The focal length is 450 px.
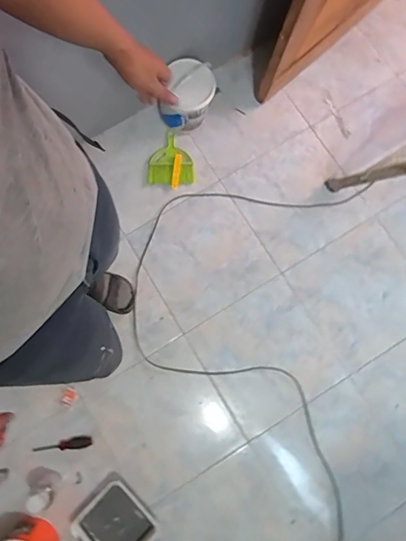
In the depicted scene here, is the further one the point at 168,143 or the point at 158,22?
the point at 168,143

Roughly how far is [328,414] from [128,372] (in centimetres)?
65.8

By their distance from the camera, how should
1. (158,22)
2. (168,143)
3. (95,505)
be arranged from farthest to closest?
1. (168,143)
2. (95,505)
3. (158,22)

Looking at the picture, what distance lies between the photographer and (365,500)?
147.4cm

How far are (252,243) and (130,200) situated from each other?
45.8cm

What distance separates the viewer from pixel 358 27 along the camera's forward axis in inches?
66.28

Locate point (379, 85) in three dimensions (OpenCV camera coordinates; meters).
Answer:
(0.665, -0.707, 1.704)

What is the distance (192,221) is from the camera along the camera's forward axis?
1.58 meters

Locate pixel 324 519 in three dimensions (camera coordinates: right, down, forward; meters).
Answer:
(0.362, 0.753, 1.462)

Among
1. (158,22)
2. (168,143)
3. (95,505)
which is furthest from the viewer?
(168,143)

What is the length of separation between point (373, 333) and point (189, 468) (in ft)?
2.43

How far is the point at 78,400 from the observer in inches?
58.09

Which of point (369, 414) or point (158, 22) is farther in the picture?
point (369, 414)

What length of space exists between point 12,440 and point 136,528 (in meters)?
0.48

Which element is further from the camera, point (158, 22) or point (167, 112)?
point (167, 112)

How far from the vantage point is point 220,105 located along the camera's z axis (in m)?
1.65

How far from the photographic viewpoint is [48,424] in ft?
4.76

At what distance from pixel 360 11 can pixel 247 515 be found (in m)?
1.73

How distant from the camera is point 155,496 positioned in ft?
4.70

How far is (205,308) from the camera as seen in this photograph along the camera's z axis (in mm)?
1540

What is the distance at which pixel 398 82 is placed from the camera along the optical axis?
1713 millimetres

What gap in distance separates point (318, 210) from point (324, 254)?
0.16m

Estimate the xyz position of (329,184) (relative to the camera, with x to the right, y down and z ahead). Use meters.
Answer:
(0.441, -0.308, 1.600)
